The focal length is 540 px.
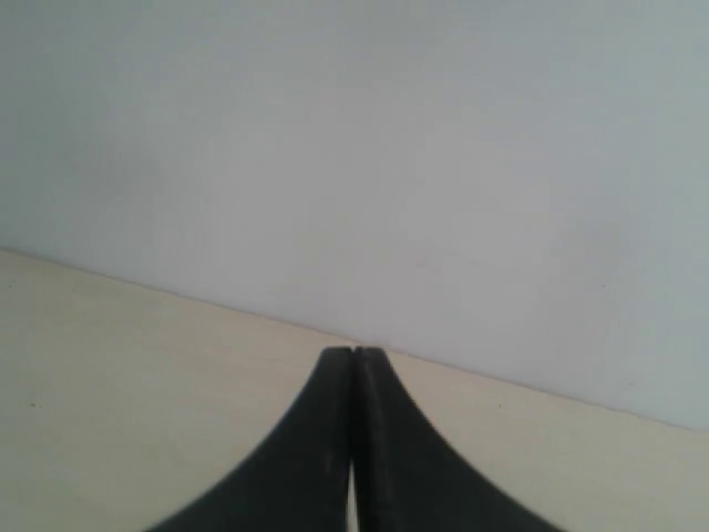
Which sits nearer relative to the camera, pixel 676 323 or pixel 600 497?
pixel 600 497

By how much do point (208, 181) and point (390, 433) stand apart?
1.952 ft

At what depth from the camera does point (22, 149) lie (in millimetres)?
632

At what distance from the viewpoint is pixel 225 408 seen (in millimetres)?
507

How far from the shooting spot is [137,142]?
625 millimetres

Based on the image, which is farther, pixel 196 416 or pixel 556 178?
pixel 556 178

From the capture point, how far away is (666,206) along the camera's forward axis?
2.103 ft

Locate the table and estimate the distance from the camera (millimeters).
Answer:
(134, 377), 514 millimeters

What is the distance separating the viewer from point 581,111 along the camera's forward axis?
1.968ft

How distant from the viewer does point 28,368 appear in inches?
19.08

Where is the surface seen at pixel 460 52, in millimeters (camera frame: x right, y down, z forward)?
(114, -199, 578)

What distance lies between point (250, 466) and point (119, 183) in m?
0.64

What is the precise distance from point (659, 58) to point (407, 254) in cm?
34.1

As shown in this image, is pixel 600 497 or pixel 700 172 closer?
pixel 600 497

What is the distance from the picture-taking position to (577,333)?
2.329 ft

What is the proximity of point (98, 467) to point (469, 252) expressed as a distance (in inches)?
17.70

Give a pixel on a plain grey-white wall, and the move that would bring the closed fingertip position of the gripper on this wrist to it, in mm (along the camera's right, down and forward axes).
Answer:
(443, 166), offset (103, -118, 508)

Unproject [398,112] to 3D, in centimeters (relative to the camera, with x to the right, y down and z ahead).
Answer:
(5.1, -14.3, 60.4)

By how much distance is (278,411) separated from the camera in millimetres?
527
